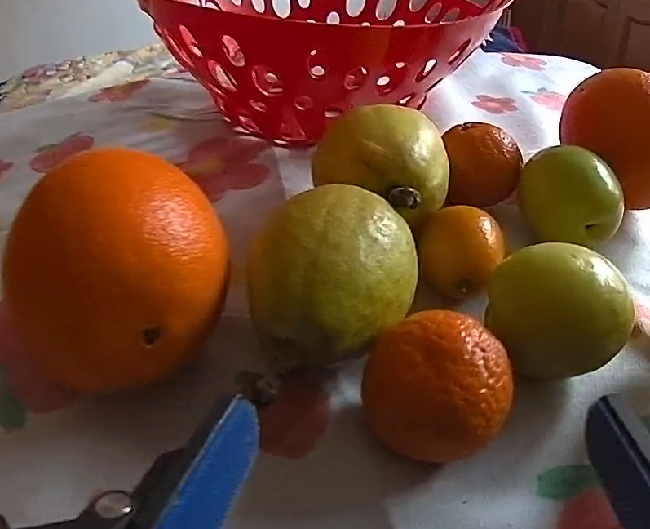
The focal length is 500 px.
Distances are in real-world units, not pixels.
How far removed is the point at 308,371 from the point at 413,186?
7.9 centimetres

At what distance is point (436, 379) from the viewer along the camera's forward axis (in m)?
0.126

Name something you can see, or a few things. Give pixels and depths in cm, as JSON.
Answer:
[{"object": "dimpled mandarin", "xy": [439, 385], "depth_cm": 12.6}]

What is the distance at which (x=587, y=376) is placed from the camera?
163mm

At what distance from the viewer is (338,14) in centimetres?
38.0

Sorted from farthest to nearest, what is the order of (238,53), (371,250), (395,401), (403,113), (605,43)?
(605,43), (238,53), (403,113), (371,250), (395,401)

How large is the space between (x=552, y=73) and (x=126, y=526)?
0.485 metres

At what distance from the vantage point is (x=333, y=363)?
154mm

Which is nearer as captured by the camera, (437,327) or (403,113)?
(437,327)

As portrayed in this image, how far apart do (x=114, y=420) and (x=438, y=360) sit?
118 mm

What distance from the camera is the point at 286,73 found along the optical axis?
9.05 inches

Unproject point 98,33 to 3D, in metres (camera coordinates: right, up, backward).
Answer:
(-1.020, 0.964, -1.840)

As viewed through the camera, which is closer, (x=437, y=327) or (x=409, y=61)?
(x=437, y=327)

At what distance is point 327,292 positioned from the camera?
0.145 metres

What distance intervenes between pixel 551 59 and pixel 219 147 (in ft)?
1.190

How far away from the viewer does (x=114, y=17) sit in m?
1.812

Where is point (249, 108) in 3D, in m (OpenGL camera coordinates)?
(-0.045, 0.087, -0.272)

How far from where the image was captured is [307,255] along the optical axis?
14.7cm
